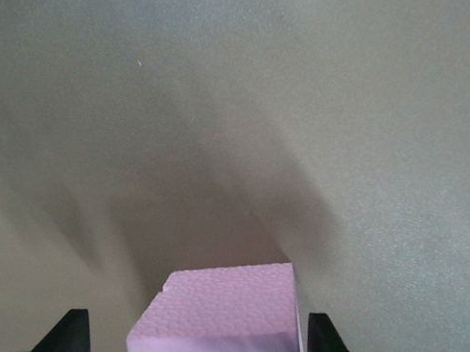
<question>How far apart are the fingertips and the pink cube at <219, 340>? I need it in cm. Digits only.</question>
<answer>4.2</answer>
